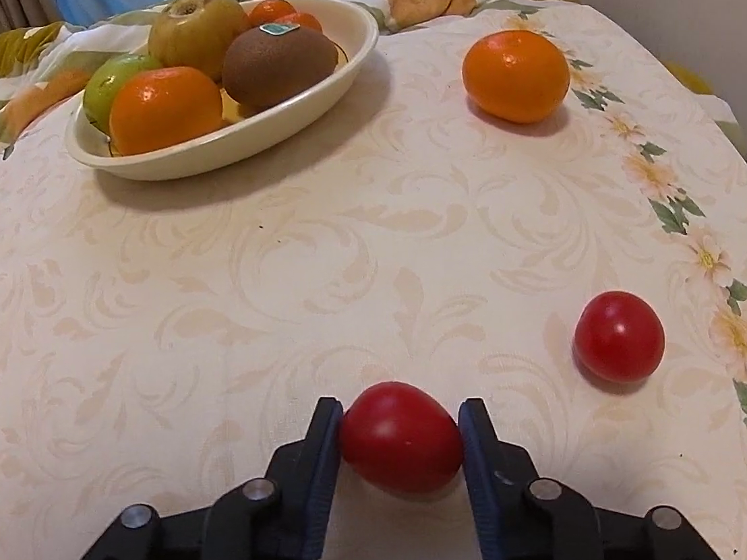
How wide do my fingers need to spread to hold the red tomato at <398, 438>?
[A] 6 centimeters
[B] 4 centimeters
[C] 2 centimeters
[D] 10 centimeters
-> B
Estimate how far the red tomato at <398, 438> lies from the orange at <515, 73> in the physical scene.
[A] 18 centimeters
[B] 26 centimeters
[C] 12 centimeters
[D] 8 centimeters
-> A
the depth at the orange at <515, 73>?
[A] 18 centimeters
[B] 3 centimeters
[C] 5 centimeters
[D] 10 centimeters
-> A
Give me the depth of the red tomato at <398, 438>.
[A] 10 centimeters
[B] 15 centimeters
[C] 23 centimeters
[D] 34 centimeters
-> A
